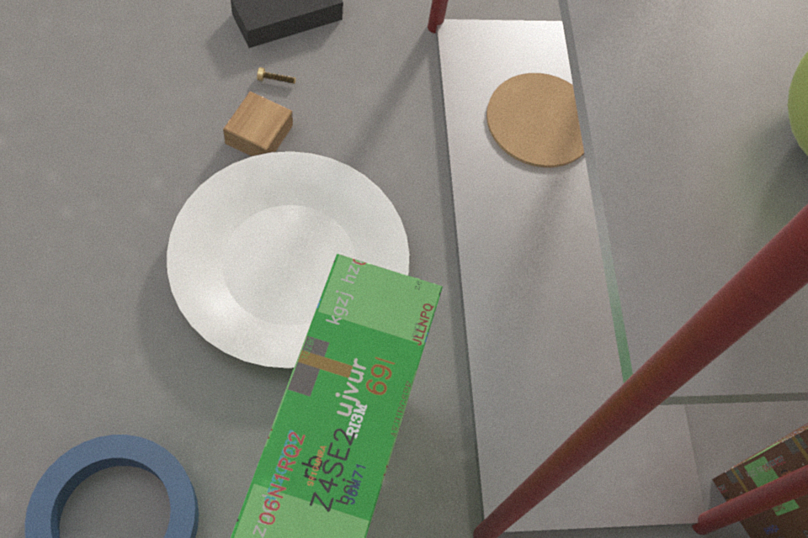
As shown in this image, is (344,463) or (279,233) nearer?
(344,463)

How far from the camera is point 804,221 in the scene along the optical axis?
21.1cm

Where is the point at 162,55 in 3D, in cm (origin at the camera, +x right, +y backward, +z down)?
(-20.9, -77.6, -18.4)

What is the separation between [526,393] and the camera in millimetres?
666

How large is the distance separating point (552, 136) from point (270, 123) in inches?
9.30

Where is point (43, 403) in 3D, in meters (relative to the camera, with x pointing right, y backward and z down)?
(-0.256, -0.639, 0.095)

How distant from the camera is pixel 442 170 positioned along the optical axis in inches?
29.71

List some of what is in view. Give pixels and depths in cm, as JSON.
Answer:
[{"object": "block", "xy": [257, 126], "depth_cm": 72.7}, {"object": "plate", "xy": [274, 249], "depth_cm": 70.4}]

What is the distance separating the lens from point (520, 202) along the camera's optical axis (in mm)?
736

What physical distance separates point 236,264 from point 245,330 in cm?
5.9

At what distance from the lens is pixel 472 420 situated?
2.174 feet

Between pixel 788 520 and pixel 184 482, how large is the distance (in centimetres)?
40.1

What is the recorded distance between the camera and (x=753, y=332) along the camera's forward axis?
353 millimetres

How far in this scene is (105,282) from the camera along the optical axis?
2.239 ft

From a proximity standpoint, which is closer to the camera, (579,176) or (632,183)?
(632,183)

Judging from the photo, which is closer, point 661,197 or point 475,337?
point 661,197

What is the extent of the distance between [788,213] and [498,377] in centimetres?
32.2

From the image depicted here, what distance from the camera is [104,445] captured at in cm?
60.7
